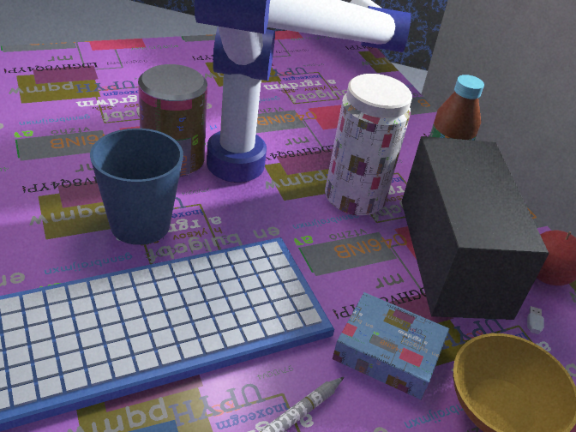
Input: Checking: how far is the cup located at 142,199 from the jar located at 368,143, in cm? Just the number.
Output: 23.5
Input: Checking: how far is the keyboard located at 134,331 from the plug located at 535,320, in cm? Just the number.
Output: 38.9
Input: Checking: how far is the spot at 44,79 from the spot at 267,61, in cm? Just the number.
Output: 37.6
